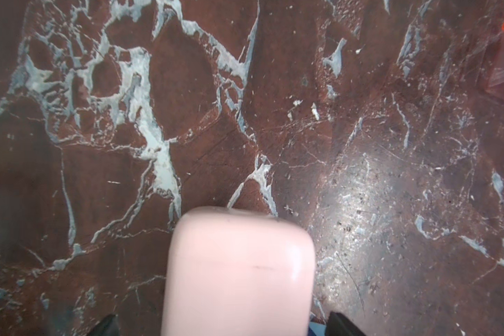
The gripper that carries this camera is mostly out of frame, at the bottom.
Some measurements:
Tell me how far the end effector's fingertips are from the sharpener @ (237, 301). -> 0.024 m
